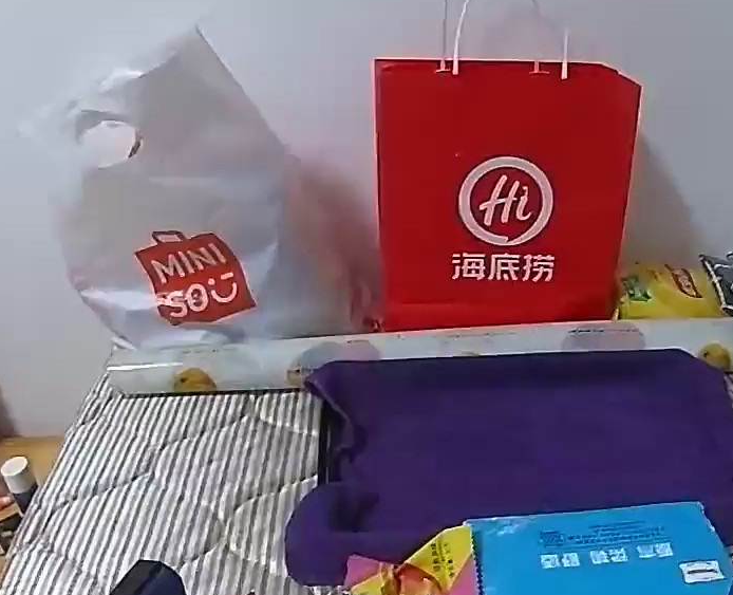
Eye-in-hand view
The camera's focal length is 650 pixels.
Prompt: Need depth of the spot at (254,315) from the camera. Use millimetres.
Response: 580 mm

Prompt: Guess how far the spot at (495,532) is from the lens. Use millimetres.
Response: 345 mm

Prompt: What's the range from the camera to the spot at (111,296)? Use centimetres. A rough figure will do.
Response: 58 cm

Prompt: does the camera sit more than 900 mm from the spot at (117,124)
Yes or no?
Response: no

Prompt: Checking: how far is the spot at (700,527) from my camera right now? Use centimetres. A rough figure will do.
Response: 33 cm

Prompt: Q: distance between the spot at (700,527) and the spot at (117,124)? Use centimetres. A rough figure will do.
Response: 49 cm

